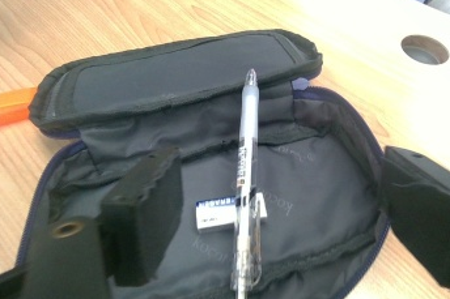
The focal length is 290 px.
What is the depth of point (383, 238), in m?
0.14
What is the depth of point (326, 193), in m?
0.19
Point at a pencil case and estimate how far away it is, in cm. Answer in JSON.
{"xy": [138, 101], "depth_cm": 20.1}
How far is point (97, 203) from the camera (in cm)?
18.3
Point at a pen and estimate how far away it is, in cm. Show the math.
Position in the image: (3, 109)
Endpoints: (4, 92), (11, 122)
Apparent size = sqrt((11 - 4)^2 + (122 - 92)^2) = 31 px
Actual size: about 2.3 cm
Distance from the camera = focal length * actual size / apparent size = 290 * 2.3 / 31 = 21.5 cm
